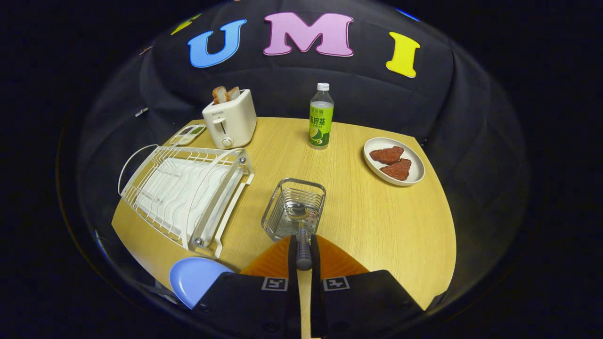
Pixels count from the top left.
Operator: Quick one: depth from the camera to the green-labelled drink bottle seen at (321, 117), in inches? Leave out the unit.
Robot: 14.1
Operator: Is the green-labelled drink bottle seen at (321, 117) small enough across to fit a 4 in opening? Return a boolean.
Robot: True
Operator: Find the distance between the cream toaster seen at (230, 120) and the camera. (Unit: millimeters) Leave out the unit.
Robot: 357
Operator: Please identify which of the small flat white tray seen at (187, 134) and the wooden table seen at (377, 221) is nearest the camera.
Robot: wooden table
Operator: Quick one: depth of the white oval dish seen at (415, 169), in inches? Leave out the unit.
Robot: 14.6
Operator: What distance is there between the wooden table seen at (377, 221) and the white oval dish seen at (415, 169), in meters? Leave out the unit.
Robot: 0.238
